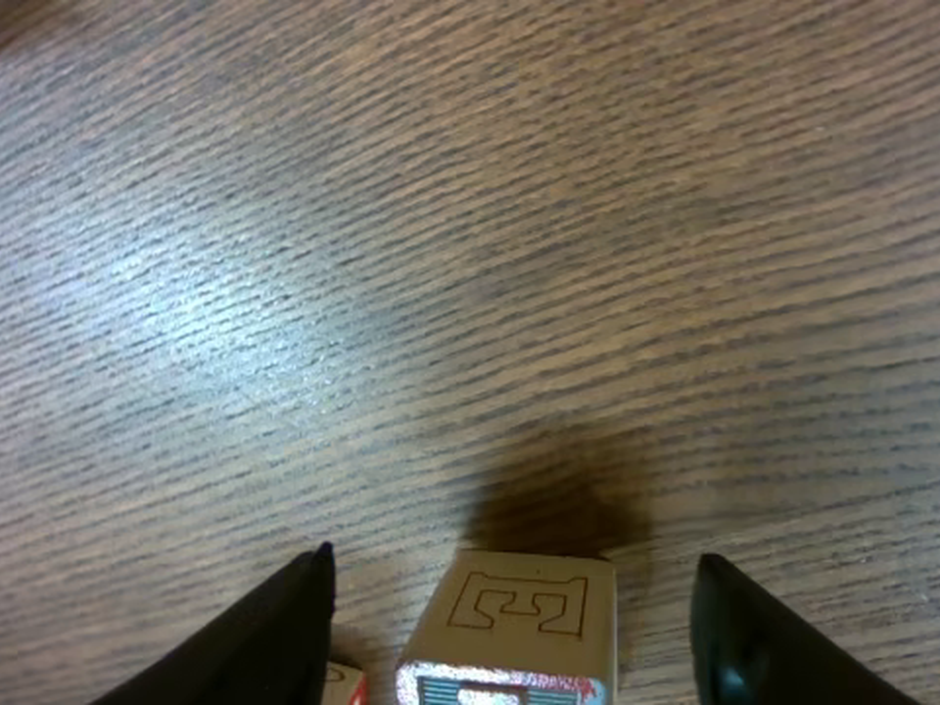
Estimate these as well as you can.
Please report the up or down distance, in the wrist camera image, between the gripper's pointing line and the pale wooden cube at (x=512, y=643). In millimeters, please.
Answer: Down: 6 mm.
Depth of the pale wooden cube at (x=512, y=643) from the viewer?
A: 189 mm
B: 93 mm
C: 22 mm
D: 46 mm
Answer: B
